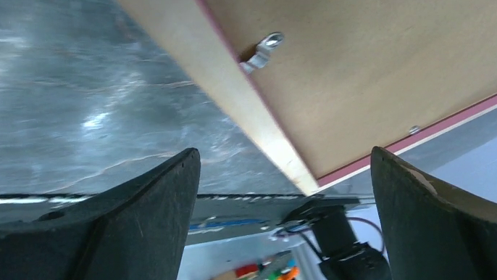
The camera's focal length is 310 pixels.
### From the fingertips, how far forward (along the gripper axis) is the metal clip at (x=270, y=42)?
23 millimeters.

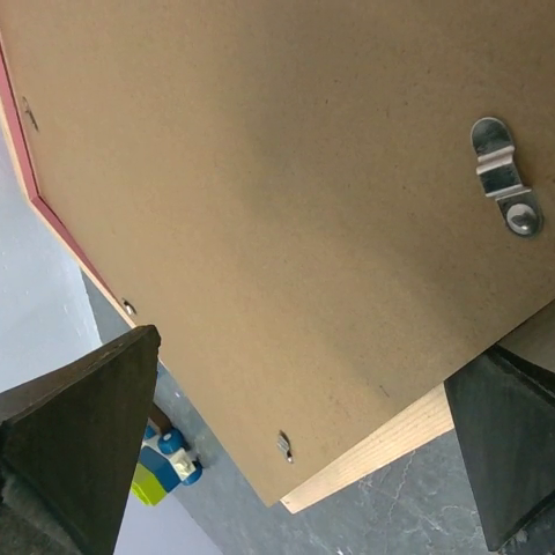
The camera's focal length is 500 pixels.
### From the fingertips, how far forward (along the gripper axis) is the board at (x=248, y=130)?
60 millimeters.

